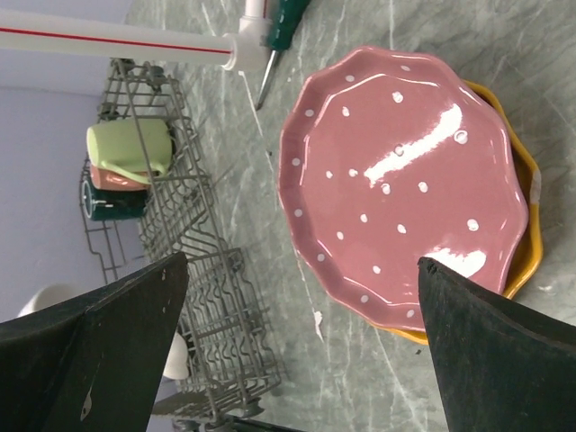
Is the straight-line separation between the yellow plate at x=526, y=260 and the gripper's fingertips at most 8 centimeters?
No
Horizontally in the photo, is the path from the yellow plate at x=526, y=260 to the pink plate at x=399, y=186 to the right or to the left?
Left
Considering only the image's vertical axis, to reach the pink plate at x=399, y=186, which way does the yellow plate at x=526, y=260 need to move?
Up
